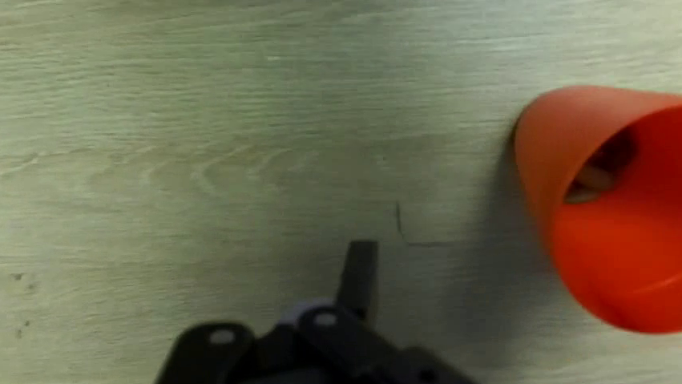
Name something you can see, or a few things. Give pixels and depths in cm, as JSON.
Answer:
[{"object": "cup", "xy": [666, 218], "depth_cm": 23.7}]

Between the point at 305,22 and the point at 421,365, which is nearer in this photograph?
the point at 421,365

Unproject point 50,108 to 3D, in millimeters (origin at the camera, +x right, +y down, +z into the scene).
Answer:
(-146, -42, 321)

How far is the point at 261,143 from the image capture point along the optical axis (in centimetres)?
31.7

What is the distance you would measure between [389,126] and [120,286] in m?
0.18

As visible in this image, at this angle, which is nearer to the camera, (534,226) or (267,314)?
(534,226)

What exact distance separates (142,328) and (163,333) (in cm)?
1.3

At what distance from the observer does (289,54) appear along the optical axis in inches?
11.90

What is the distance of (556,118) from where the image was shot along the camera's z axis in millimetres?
237

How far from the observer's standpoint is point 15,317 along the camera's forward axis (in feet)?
1.19

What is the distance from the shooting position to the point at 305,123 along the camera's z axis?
0.31 metres

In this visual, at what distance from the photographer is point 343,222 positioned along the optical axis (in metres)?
0.33

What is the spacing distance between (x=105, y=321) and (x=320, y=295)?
0.13 m

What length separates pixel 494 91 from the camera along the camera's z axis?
29.8cm

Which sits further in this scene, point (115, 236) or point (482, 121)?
point (115, 236)

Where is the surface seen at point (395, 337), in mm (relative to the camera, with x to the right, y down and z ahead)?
(33, 87, 348)

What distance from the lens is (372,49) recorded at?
0.30 meters

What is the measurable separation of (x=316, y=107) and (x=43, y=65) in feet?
0.44
